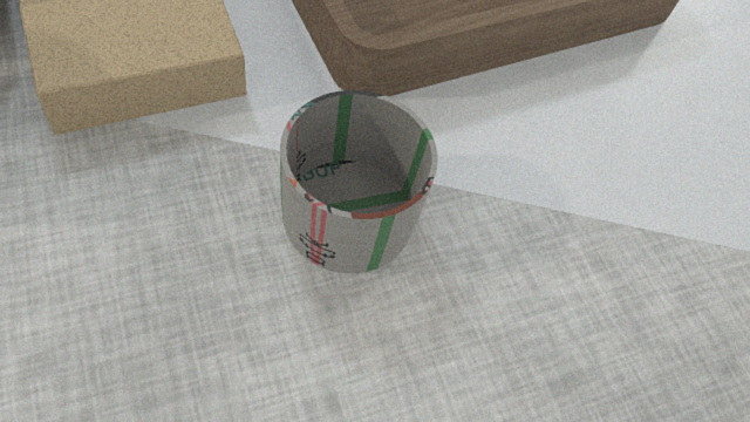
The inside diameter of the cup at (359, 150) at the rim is 0.052m.
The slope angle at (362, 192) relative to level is 0°.
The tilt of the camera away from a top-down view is 32°.
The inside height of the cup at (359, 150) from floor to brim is 0.042m.
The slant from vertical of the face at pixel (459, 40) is 0°.
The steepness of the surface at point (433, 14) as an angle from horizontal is 0°.
